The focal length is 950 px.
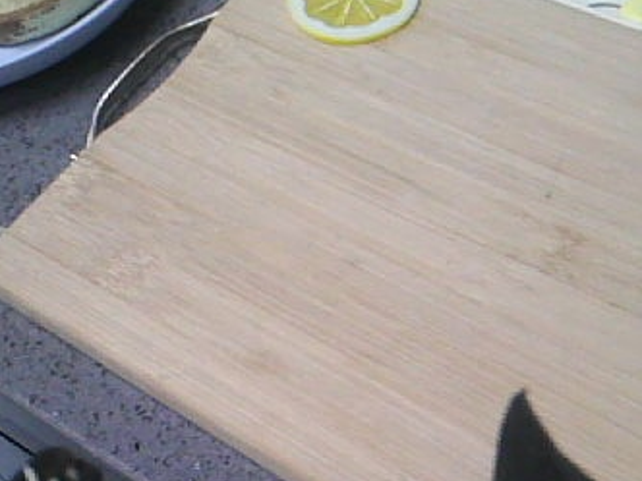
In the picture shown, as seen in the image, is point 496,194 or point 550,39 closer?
point 496,194

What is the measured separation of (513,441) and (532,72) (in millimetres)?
311

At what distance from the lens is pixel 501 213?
359mm

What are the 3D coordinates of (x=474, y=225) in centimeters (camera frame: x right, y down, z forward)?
(5.7, -0.6, 35.7)

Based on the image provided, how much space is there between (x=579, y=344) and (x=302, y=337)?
0.093 m

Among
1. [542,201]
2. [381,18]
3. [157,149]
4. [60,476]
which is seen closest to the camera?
[60,476]

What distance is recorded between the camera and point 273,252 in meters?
0.355

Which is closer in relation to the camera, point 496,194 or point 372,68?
point 496,194

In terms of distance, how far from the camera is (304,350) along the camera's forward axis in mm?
331

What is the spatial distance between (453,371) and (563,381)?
3.6 centimetres

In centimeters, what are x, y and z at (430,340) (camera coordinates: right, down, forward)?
(3.8, 3.5, 33.0)

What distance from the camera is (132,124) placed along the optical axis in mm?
394

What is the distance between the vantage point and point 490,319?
334mm

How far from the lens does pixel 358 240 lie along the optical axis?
1.166 feet

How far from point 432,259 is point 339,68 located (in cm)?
10.4

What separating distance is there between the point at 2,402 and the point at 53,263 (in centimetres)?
5.5

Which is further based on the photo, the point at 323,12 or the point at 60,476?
the point at 323,12

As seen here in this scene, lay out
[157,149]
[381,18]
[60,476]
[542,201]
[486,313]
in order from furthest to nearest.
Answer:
[381,18] → [157,149] → [542,201] → [486,313] → [60,476]

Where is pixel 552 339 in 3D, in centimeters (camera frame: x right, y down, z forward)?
(7.8, 3.3, 32.8)

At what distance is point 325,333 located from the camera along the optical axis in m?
0.334

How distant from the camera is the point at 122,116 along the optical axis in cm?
41.6

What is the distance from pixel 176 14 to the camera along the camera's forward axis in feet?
1.491

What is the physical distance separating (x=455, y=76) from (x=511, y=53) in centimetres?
2.7
